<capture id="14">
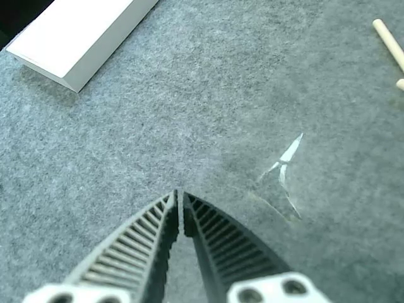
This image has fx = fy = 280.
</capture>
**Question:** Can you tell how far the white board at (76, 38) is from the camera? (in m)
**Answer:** approximately 0.261 metres

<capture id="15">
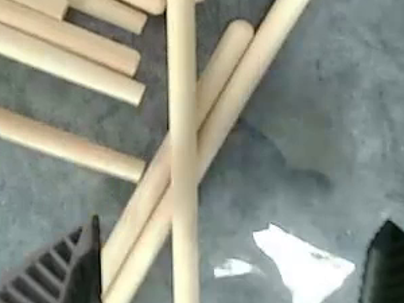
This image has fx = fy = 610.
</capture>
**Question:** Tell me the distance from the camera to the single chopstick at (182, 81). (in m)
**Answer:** approximately 0.127 metres

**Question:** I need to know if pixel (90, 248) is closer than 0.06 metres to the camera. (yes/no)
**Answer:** no

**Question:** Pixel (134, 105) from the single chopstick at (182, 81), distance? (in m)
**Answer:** approximately 0.016 metres

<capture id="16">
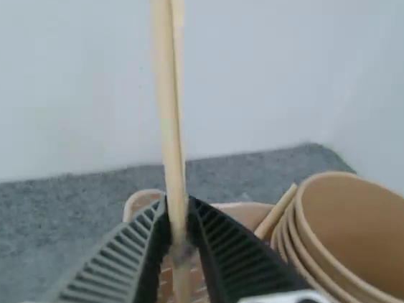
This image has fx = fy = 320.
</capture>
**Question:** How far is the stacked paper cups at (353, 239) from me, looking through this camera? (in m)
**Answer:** approximately 0.185 metres

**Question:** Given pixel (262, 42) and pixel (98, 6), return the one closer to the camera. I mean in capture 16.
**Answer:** pixel (98, 6)

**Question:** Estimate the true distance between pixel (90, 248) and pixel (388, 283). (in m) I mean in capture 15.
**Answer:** approximately 0.052 metres

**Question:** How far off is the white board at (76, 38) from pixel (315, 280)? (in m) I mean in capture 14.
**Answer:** approximately 0.267 metres

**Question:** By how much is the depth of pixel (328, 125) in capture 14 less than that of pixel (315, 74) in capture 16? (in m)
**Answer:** 0.343 metres

